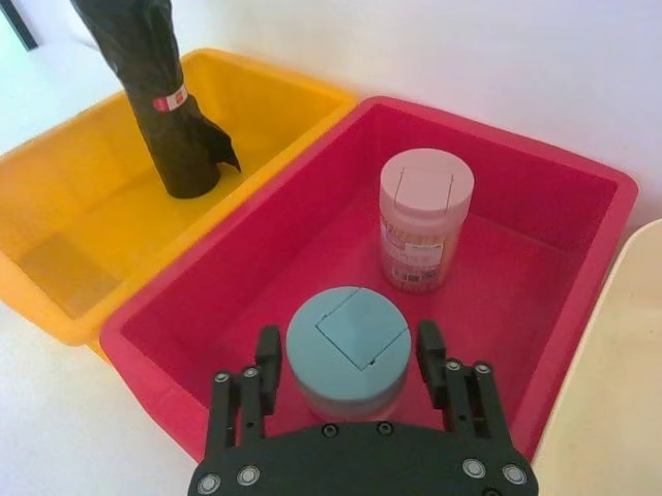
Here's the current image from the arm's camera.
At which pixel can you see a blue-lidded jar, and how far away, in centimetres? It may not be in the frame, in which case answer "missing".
column 345, row 350, 15.4 cm
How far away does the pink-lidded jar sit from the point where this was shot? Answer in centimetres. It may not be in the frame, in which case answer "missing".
20.7 cm
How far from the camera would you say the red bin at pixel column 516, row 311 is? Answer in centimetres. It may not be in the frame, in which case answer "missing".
24.8 cm
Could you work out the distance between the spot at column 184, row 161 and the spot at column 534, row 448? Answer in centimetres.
28.3 cm
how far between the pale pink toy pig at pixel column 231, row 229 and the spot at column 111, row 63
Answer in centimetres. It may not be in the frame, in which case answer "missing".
missing
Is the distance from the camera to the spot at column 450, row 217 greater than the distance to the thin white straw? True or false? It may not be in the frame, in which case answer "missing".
missing
